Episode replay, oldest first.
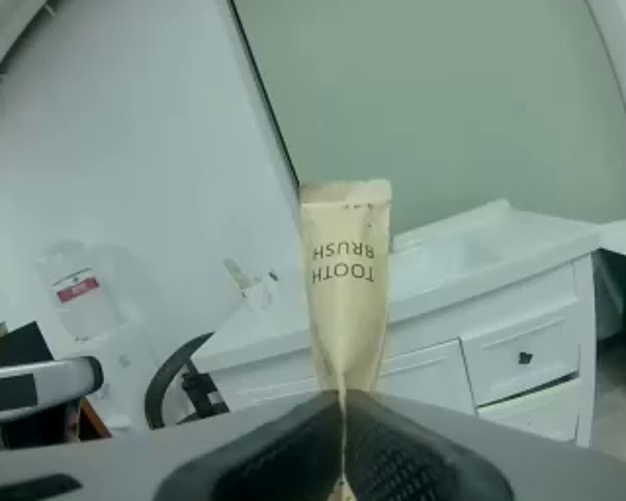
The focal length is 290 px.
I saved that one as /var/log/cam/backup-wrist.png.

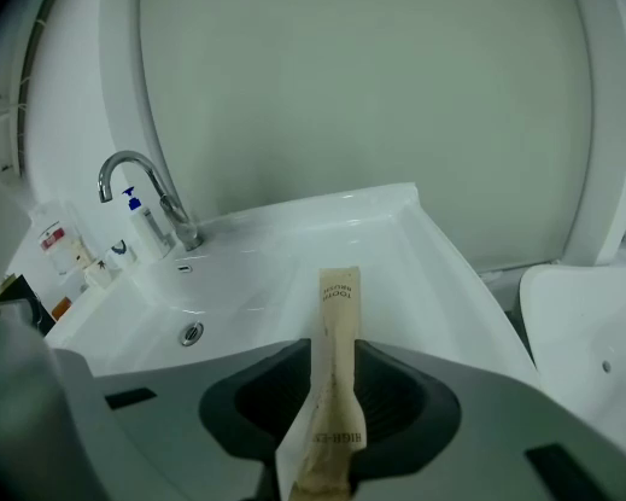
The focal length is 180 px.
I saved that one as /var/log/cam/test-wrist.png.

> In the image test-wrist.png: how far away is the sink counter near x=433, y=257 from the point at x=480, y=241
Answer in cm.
Approximately 45.6 centimetres.
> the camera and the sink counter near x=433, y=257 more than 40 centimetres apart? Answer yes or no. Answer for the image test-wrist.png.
no
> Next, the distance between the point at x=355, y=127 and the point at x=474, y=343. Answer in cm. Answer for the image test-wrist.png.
Estimated: 46.0 centimetres.
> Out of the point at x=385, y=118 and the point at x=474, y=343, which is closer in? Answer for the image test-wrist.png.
The point at x=474, y=343 is in front.
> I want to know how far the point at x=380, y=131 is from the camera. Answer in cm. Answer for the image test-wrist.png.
It's 36.9 centimetres away.
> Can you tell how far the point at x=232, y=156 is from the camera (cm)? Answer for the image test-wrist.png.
About 47.5 centimetres from the camera.
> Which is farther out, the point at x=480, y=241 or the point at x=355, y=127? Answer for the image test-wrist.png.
That would be the point at x=480, y=241.
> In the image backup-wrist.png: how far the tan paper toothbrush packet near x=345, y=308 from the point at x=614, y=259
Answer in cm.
Approximately 100.6 centimetres.
